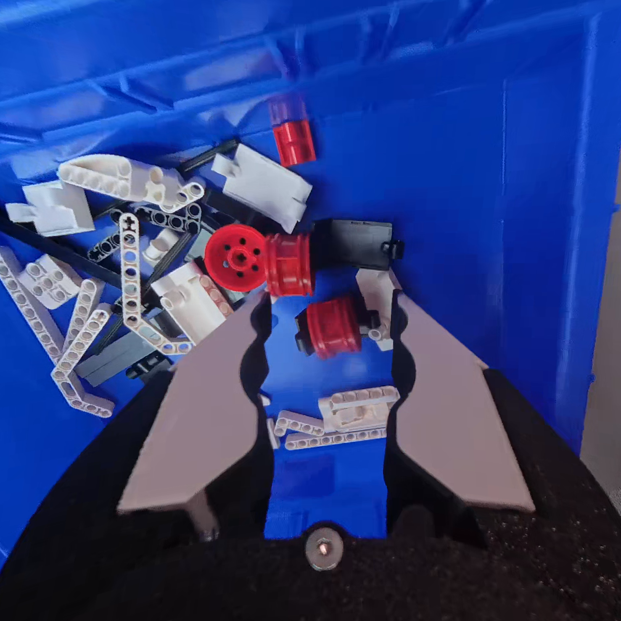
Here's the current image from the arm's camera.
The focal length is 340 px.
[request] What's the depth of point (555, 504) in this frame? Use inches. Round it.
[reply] 2 in
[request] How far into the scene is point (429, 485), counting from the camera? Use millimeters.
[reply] 63 mm
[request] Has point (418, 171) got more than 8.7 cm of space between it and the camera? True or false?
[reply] true
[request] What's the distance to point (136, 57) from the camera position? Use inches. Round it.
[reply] 3 in
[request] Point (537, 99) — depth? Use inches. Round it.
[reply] 5 in
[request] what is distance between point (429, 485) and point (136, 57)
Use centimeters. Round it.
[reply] 12 cm
